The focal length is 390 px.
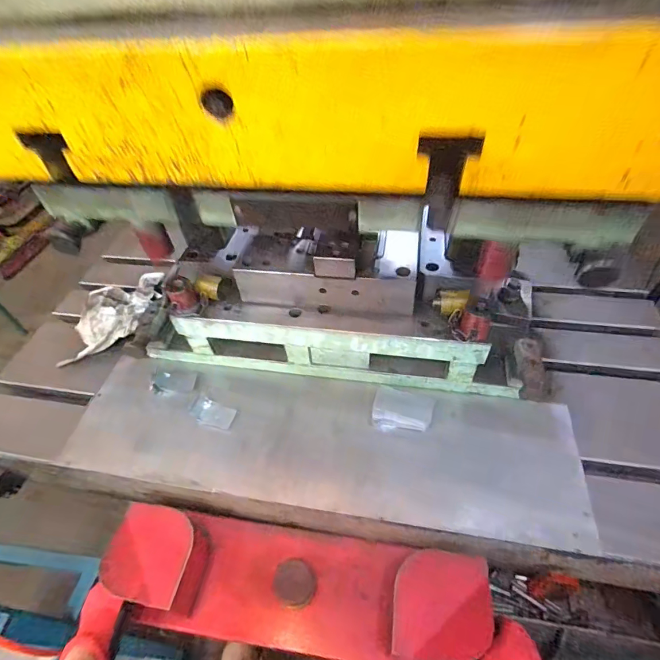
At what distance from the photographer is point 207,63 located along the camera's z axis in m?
0.231

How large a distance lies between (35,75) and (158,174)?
0.089 m

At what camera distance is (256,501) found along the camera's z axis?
58.1 cm

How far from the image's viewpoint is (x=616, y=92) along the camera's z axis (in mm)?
209

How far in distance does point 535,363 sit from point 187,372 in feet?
1.939

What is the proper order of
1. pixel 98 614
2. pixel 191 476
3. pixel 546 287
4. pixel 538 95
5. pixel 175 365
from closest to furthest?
pixel 538 95
pixel 98 614
pixel 191 476
pixel 175 365
pixel 546 287

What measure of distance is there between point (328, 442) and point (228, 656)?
890 millimetres

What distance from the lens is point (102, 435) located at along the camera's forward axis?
0.663 meters

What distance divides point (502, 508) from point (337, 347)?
0.336 metres

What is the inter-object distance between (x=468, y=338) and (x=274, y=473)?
0.356 m

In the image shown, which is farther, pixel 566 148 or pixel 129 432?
pixel 129 432

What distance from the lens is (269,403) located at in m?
0.651

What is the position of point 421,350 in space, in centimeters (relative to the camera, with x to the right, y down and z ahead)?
(14.1, 3.2, 60.0)

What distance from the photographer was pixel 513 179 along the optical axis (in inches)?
9.91

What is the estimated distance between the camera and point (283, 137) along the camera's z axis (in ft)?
0.852

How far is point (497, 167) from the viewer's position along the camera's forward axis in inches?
9.79

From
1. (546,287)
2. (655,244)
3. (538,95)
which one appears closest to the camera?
(538,95)

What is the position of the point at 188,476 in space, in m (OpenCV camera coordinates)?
(-0.225, 0.233, 0.620)

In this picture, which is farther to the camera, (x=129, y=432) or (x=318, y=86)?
(x=129, y=432)

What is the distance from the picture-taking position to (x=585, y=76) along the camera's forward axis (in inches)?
8.14

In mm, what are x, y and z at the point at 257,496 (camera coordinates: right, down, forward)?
(-108, 249, 585)

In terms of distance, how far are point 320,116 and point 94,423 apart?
0.659 m

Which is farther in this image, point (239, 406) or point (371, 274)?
point (239, 406)
